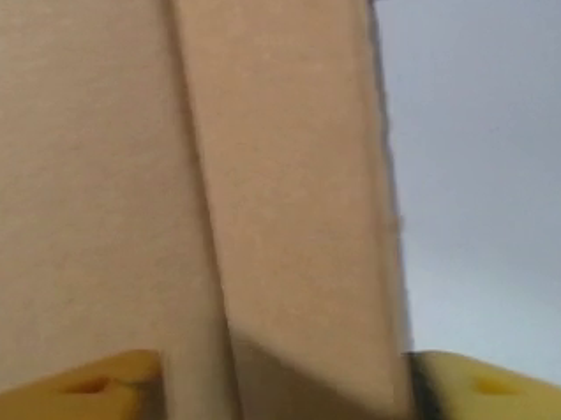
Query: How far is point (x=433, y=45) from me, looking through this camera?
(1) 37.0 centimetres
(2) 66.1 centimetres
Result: (2) 66.1 centimetres
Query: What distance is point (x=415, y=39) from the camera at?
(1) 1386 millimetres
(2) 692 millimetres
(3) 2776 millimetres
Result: (2) 692 millimetres
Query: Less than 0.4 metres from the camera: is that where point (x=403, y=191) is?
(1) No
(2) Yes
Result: (1) No
